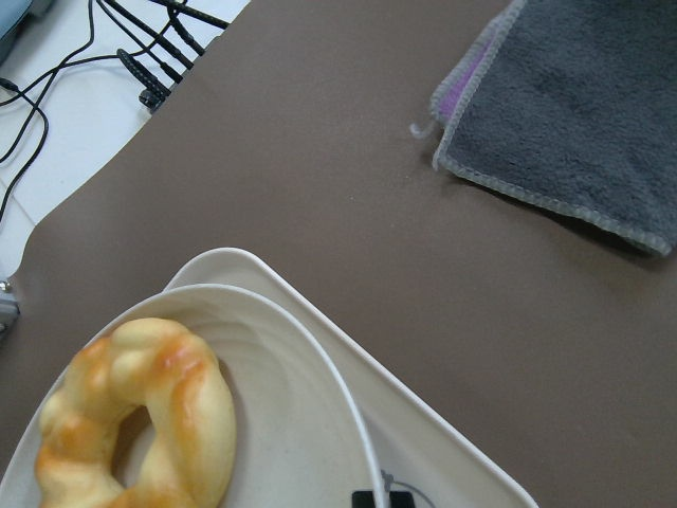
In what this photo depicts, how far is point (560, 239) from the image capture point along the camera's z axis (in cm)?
22.4

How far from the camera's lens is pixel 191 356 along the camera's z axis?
201mm

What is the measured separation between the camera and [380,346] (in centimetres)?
23.6

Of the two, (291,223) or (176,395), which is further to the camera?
(291,223)

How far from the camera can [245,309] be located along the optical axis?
211 mm

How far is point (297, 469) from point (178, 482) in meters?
0.045

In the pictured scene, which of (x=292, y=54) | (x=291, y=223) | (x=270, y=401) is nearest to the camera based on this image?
(x=270, y=401)

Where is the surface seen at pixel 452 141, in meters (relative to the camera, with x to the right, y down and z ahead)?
(0.055, -0.054, 0.238)

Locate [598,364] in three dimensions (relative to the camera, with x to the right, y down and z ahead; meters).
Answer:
(0.109, 0.047, 0.206)

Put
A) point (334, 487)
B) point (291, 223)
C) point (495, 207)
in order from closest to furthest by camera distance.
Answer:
point (334, 487) < point (495, 207) < point (291, 223)

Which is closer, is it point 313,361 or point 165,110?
point 313,361

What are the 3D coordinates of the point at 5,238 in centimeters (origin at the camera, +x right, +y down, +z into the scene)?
(-33.1, -1.4, 48.3)

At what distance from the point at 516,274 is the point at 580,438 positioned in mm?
73

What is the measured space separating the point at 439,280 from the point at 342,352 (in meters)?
0.059

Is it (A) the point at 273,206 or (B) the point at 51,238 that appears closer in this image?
(A) the point at 273,206

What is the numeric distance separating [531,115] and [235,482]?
0.211 m

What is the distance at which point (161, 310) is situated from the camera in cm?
22.7

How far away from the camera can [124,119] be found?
472mm

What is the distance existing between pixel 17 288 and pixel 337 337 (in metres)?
0.221

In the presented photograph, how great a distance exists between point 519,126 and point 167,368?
0.630ft

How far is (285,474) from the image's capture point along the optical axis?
0.195 meters

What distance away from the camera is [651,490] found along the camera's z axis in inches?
7.42

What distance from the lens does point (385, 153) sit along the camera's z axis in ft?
0.860
